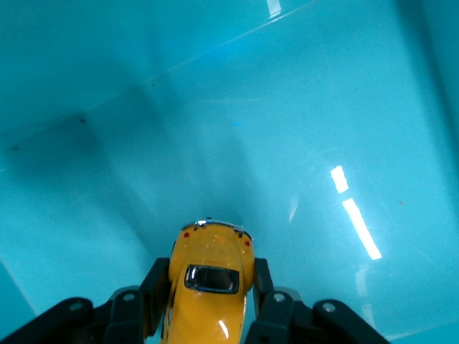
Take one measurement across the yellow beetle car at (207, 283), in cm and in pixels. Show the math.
Physical size ≈ 4.0 cm
Opposite edges: (170, 279), (249, 289)
Size in the image = √((249 - 170)² + (289 - 279)²) = 80 px
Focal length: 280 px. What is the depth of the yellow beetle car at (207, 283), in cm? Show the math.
Depth = focal length × physical size / size in the image = 280 × 4.0 / 80 = 14.0 cm
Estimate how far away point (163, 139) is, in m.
0.166
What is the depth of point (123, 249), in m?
0.182
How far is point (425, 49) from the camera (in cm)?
14.6
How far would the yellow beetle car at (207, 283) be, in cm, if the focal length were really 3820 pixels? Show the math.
Depth = focal length × physical size / size in the image = 3820 × 4.0 / 80 = 191.0 cm
